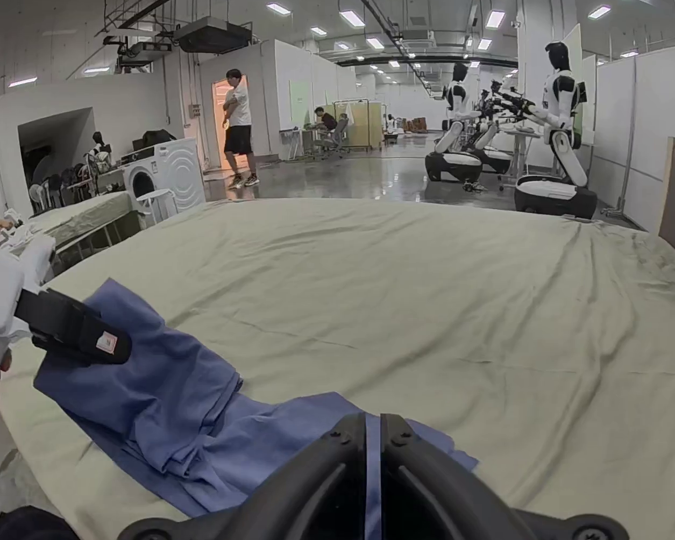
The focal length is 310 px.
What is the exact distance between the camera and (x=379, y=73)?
688.3 centimetres

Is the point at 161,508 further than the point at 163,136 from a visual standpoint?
No

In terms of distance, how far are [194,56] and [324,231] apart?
8651 mm

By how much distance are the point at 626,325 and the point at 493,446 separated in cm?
35.1

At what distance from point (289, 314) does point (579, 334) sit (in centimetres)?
44.6

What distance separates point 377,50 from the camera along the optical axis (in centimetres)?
674.5

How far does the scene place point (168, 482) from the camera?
21.4 centimetres

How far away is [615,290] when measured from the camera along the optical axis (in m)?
0.433

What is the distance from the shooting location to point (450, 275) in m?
0.540

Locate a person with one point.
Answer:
(241, 128)

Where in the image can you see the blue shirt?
(189,411)

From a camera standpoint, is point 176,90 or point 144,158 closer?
point 144,158

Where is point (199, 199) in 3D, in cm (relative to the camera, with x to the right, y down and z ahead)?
(-144.1, -73.5, 295.6)

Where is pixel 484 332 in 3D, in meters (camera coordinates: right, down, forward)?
(0.204, 0.086, 0.386)

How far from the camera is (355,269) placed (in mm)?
594

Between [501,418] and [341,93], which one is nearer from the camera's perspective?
[501,418]

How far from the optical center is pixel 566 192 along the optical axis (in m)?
1.927

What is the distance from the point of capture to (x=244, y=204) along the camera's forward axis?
1.226 m

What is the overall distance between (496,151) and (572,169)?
110.18 inches
